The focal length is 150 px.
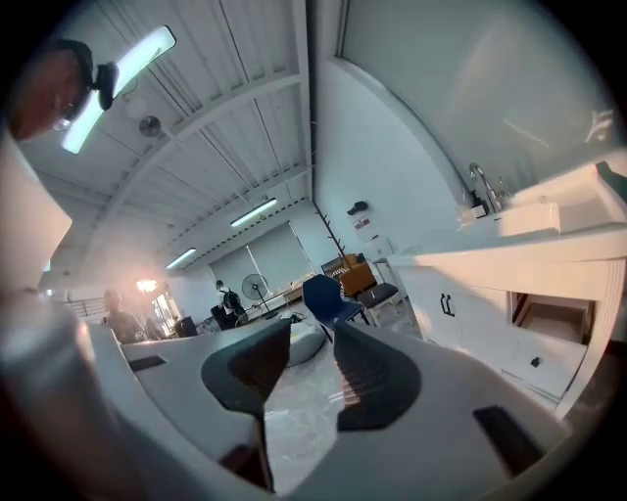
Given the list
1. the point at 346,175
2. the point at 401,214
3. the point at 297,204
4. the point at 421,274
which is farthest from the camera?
the point at 297,204

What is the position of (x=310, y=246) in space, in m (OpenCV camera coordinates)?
(-0.080, 0.002, 4.367)

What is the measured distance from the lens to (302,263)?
14.257 feet

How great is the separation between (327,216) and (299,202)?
3.360 feet

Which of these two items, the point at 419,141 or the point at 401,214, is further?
the point at 401,214

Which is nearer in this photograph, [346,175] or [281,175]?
[346,175]

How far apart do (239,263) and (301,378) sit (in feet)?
12.108

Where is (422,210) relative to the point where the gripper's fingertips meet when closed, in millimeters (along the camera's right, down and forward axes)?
(906, -341, 912)

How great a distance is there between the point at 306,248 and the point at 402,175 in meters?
3.495

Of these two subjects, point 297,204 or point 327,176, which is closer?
point 327,176

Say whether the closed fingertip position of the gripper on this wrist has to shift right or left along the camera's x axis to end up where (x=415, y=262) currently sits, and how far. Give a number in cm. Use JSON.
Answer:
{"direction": "right", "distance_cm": 51.6}

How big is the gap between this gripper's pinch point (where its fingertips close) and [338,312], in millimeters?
1483

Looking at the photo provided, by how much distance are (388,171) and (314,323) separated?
2.577m

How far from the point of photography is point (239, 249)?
13.708ft

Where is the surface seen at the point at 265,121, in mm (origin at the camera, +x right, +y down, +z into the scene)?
(-661, -1761, 1655)

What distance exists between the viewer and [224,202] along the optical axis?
2.916 m

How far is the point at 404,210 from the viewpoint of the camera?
1241 millimetres

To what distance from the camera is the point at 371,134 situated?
1.091 metres

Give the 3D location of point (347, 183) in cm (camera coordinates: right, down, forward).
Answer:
(52.9, -96.0, 211.2)

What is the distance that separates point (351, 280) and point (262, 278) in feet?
9.295

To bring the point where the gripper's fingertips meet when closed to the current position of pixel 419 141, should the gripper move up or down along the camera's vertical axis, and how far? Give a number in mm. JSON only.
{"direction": "up", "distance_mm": 749}

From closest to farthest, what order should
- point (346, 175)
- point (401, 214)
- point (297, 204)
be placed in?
point (401, 214) < point (346, 175) < point (297, 204)

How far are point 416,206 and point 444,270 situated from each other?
2.616ft

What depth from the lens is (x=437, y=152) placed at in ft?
2.308

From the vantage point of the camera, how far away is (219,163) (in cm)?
194.2

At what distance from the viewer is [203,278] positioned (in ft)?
12.666

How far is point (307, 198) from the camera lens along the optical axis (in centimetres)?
449.2
